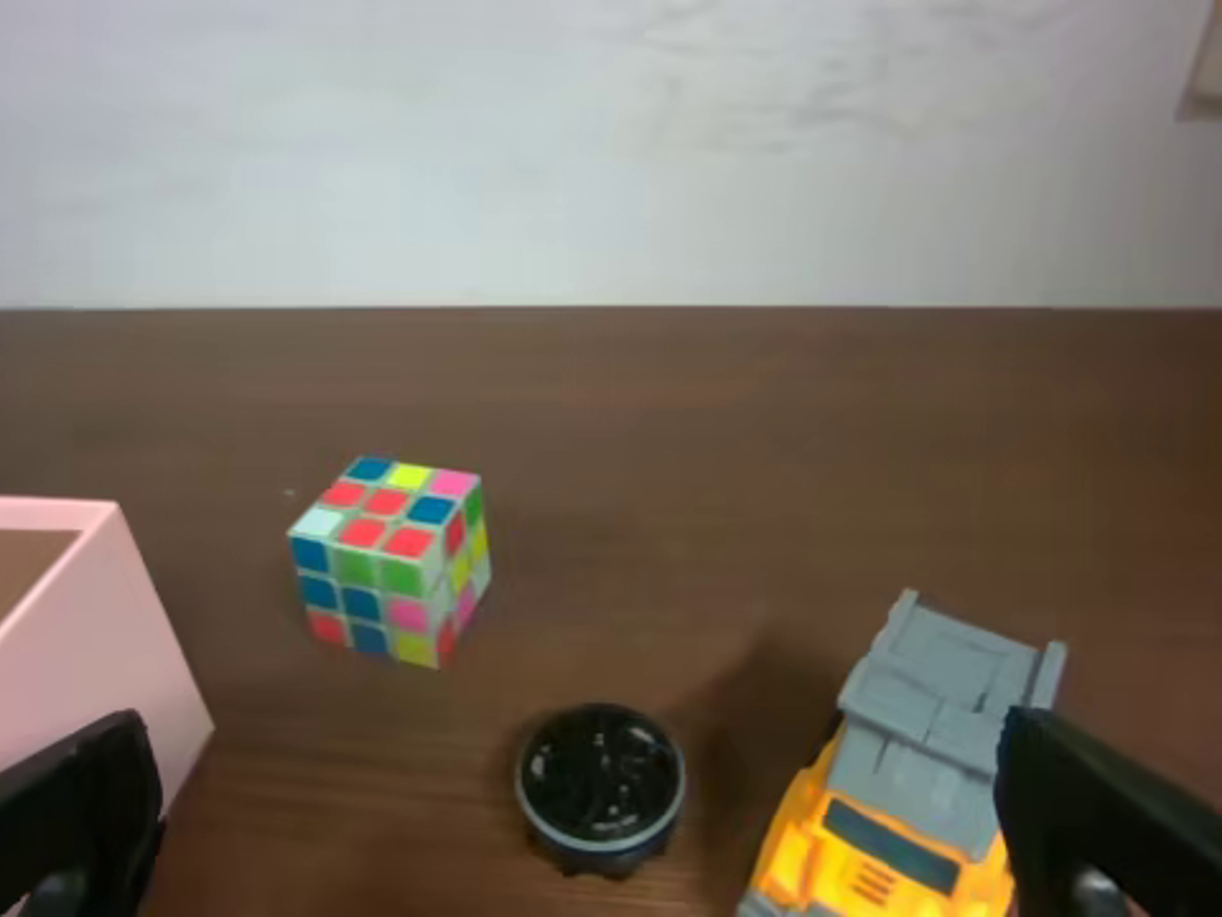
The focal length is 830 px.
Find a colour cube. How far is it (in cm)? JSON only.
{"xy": [390, 536], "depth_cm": 30.4}
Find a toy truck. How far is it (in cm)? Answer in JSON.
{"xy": [882, 844], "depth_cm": 19.9}
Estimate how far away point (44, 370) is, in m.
0.562
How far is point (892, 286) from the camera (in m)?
0.609
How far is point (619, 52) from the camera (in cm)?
53.8
